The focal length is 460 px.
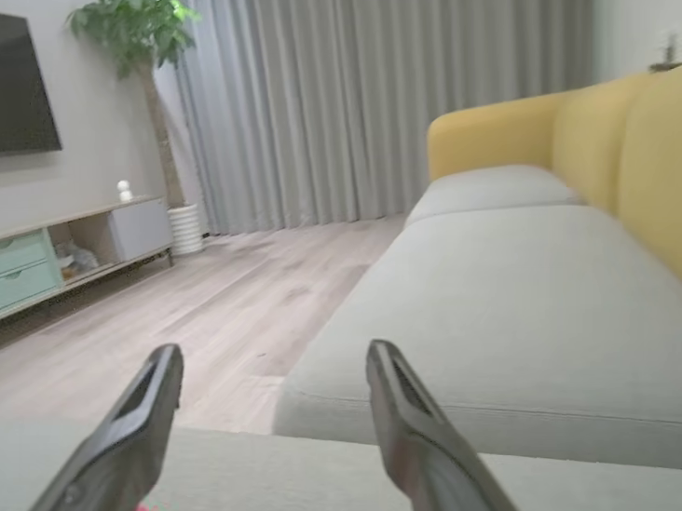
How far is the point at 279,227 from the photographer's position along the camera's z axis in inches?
157.73

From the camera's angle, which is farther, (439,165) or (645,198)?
(439,165)

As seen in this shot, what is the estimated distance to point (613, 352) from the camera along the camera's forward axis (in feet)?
1.793

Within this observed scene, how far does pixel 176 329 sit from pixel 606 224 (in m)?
1.504

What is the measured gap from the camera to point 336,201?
382.1 cm

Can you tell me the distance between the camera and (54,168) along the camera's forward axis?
2609mm

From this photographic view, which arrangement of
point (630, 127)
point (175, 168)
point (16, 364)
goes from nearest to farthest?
point (630, 127)
point (16, 364)
point (175, 168)

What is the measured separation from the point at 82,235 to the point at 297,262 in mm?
1330

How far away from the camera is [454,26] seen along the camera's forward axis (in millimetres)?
3334

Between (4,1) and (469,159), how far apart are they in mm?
2664

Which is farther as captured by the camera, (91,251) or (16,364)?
(91,251)

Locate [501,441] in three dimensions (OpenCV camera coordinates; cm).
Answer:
(16.7, 19.4, 48.4)

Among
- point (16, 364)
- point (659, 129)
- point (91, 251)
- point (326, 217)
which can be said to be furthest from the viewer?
point (326, 217)

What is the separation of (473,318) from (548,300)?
11.5 centimetres

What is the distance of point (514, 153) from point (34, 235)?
2441 mm

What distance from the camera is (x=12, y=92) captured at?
231.3 centimetres

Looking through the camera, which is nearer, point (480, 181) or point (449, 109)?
point (480, 181)

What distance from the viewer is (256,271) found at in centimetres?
264.2

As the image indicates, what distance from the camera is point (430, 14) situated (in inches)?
132.23

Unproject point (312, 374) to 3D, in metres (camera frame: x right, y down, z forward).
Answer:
(-0.037, 0.159, 0.600)

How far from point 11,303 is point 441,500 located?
94.92 inches

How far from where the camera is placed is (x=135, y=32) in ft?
9.869

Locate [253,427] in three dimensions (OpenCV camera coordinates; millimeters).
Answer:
(-210, 421, 1067)
